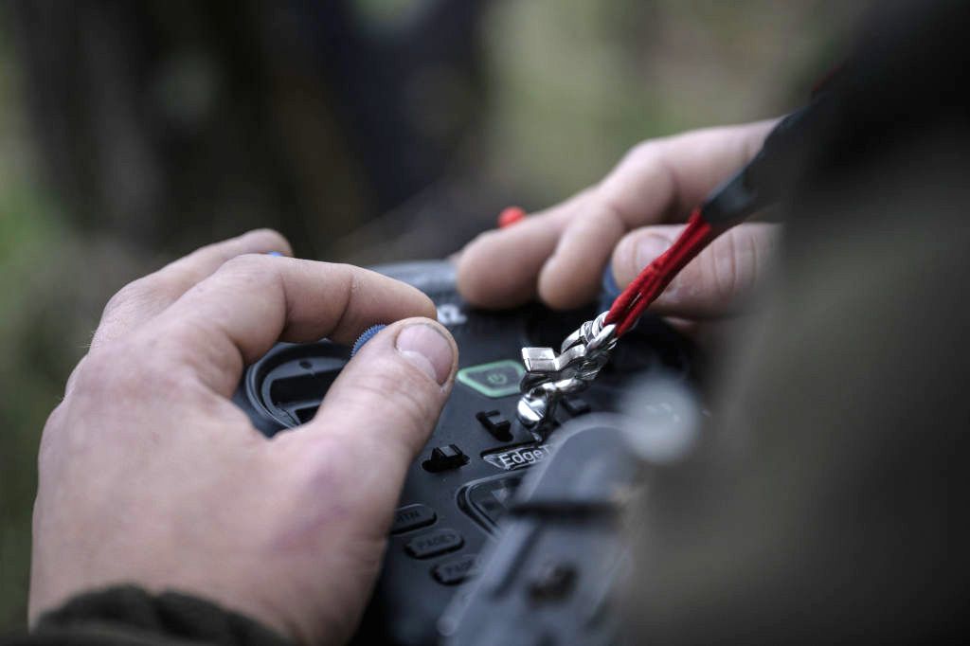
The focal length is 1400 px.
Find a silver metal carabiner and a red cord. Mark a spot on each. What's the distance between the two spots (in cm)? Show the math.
Silver metal carabiner: at (563, 369), depth ~ 46.9 cm
Red cord: at (660, 273), depth ~ 45.4 cm
Difference across the image ~ 4.4 cm
Depth difference = 46.9 - 45.4 = 1.5 cm
Straight-line distance = sqrt(difference across the image**2 + depth difference**2) = sqrt(4.4**2 + 1.5**2) = 4.6 cm
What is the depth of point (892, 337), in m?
0.314
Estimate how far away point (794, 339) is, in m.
0.322
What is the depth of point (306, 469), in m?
0.384
